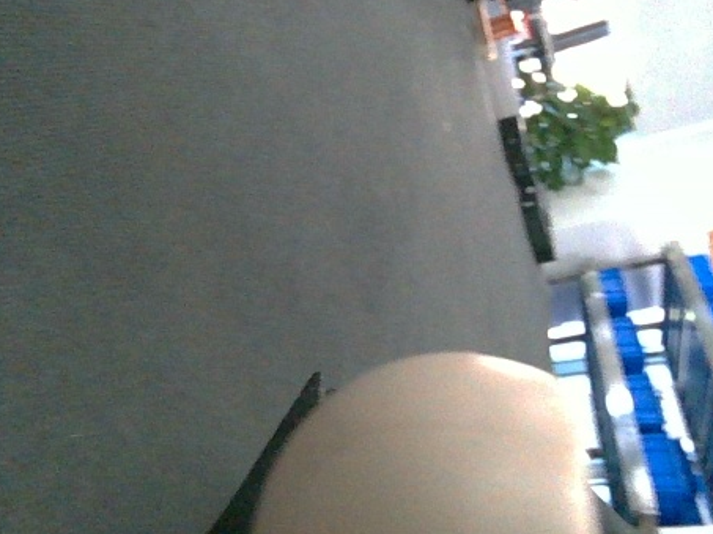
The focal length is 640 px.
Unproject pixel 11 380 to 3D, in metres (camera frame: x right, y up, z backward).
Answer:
(-0.084, -0.028, -0.153)

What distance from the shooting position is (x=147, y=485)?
0.623 ft

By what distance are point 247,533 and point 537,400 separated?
0.127ft

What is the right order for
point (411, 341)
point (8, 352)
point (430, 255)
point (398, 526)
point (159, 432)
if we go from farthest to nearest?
point (430, 255) > point (411, 341) > point (159, 432) > point (8, 352) > point (398, 526)

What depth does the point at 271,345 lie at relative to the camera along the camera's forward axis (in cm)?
27.4

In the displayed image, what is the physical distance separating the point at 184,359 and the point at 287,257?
0.319ft

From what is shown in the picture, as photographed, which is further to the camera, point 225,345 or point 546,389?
point 225,345

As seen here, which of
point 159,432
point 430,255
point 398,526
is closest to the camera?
point 398,526

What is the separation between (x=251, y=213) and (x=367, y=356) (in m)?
0.13

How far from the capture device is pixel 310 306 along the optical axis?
315mm

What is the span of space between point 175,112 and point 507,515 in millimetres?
214

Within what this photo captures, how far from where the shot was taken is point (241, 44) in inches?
12.03

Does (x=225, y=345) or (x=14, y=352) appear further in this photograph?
(x=225, y=345)

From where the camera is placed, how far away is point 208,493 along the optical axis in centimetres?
21.6

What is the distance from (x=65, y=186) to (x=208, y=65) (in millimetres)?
113

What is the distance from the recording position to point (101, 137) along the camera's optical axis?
20.2 centimetres

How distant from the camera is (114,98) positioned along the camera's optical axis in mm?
212

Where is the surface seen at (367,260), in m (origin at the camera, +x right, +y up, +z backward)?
(0.007, 0.004, -0.403)

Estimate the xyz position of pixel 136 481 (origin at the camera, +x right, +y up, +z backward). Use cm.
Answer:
(-6.5, -6.3, -18.6)

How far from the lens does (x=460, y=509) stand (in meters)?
0.07

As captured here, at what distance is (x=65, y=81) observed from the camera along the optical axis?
0.628 feet

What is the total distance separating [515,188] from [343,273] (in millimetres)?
1207

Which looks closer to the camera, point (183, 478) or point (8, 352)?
point (8, 352)
